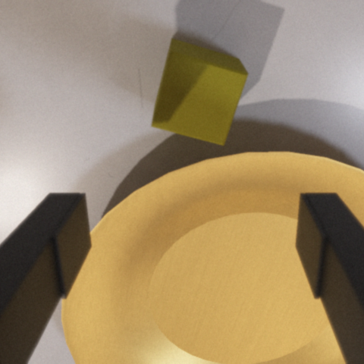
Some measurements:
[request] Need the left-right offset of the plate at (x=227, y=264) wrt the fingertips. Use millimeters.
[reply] Right 15 mm.
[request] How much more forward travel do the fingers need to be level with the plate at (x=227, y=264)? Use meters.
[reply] Around 0.072 m.
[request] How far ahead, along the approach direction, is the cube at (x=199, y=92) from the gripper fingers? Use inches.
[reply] Around 1.5 in.
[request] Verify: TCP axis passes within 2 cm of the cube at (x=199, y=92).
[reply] No.
